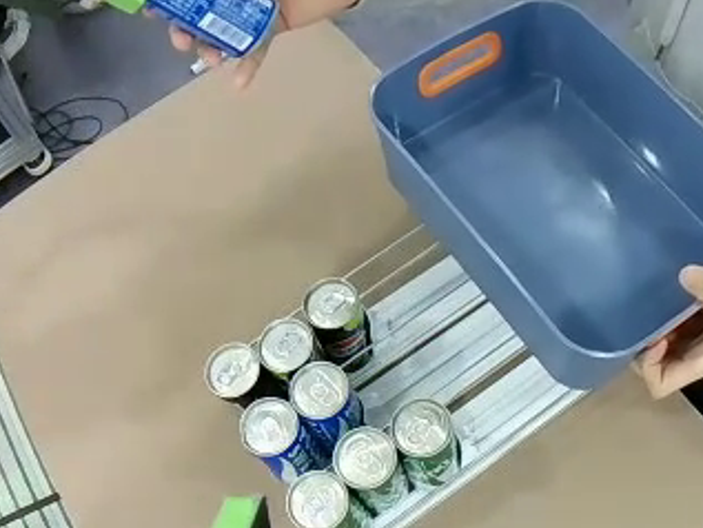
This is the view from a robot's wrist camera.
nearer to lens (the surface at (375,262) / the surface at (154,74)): the surface at (375,262)
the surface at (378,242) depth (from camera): 891 millimeters
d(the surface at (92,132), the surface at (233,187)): 1447 millimeters
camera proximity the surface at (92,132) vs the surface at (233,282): the surface at (233,282)
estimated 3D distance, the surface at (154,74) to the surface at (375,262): 1660 millimeters
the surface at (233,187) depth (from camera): 964 millimeters
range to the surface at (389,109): 627 millimeters
